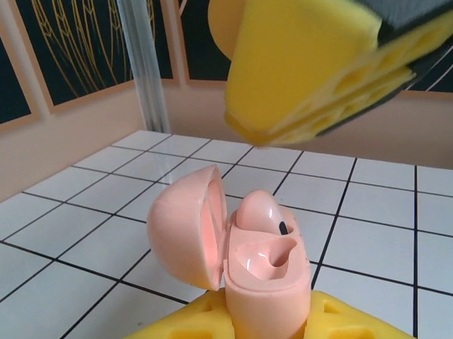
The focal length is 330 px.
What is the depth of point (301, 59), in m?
0.075
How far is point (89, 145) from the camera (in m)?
0.655
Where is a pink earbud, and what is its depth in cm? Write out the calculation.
Location: (259, 214)
Opposite edges: (238, 207), (282, 214)
Size in pixels = sqrt((282 - 238)**2 + (214 - 207)**2) = 45 px
True size ~ 1.2 cm
Depth = focal length * true size / size in pixels = 330 * 1.2 / 45 = 8.8 cm
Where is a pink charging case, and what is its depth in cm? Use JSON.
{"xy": [199, 244], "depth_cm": 6.6}
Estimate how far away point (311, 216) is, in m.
0.452
